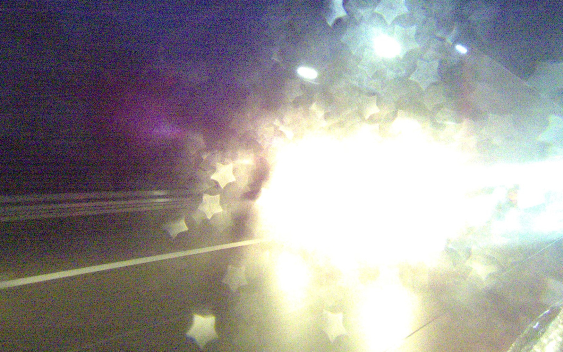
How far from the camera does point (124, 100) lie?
38.0ft

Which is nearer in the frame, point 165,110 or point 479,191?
point 479,191

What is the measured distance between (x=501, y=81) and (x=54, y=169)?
13.7m

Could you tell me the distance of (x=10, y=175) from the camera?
35.5 ft

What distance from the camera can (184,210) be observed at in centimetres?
926

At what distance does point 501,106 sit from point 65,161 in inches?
516

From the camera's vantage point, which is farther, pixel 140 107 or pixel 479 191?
pixel 140 107

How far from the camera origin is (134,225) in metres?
8.23

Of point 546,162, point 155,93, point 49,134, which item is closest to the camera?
point 546,162

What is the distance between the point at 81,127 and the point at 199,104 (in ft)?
14.2

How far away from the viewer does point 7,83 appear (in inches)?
421

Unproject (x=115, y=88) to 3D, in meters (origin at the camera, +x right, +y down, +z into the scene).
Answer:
(-6.06, -3.05, 11.53)

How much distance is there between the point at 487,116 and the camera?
279 inches

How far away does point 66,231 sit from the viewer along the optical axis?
7342mm

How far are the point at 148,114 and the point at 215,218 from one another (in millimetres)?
7387

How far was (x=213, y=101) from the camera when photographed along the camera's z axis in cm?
1308

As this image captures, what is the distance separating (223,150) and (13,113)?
7.50 m

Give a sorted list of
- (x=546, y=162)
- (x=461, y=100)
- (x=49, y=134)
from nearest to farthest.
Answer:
1. (x=461, y=100)
2. (x=546, y=162)
3. (x=49, y=134)

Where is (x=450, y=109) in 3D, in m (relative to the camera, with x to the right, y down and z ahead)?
(3.26, -1.24, 6.12)

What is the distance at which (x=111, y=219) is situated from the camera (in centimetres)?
799

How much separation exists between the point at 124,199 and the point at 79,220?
108 centimetres

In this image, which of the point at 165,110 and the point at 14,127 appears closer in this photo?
the point at 14,127

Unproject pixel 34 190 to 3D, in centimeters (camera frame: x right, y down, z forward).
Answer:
(-552, 31, 716)
